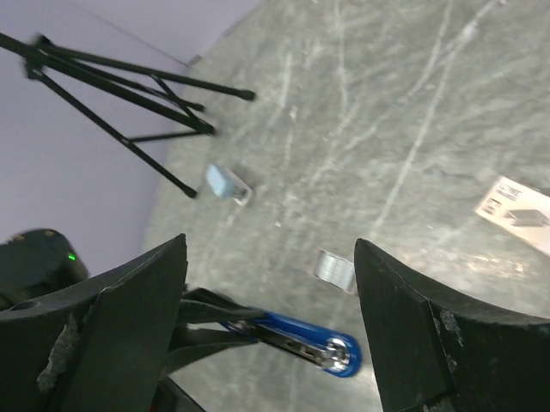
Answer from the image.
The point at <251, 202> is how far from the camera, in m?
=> 0.498 metres
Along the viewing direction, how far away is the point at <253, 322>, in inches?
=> 14.0 inches
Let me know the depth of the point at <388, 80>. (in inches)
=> 14.0 inches
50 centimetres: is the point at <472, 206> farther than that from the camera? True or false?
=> False
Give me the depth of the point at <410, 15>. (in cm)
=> 35.6 centimetres
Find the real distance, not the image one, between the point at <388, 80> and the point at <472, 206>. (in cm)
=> 16.8 centimetres
